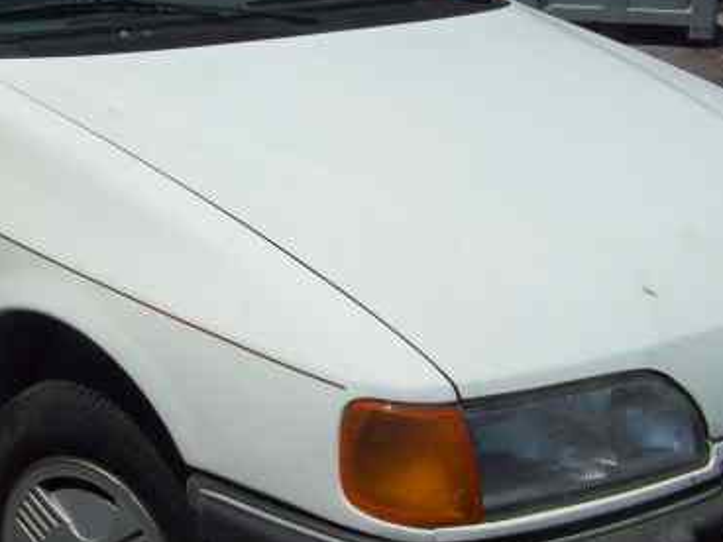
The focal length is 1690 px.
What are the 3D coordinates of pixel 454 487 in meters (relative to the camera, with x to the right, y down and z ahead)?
(0.13, 0.31, 2.48)

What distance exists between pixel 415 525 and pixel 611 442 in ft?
1.09

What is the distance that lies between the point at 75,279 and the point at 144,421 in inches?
10.5

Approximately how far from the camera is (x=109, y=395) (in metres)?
2.94

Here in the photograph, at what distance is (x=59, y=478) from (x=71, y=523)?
0.27 feet

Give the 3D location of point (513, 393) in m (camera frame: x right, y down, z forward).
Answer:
(0.22, 0.18, 2.52)

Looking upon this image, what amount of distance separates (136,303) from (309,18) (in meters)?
1.13

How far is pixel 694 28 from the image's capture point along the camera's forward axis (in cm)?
996

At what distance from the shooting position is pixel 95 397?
288 centimetres

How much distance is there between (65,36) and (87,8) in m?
0.13

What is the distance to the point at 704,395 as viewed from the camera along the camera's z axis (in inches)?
106

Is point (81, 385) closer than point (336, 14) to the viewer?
Yes

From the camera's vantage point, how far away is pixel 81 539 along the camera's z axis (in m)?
2.96

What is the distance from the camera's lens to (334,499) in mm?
2511

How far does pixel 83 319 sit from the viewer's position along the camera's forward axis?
2.79 metres

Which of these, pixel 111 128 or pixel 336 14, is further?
pixel 336 14

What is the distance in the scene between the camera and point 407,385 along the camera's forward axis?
247 centimetres

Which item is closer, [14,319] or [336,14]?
[14,319]

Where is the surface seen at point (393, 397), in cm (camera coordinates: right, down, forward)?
(5, 18, 247)

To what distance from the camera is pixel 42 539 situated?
3052 millimetres

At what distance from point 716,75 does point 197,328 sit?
7053 millimetres
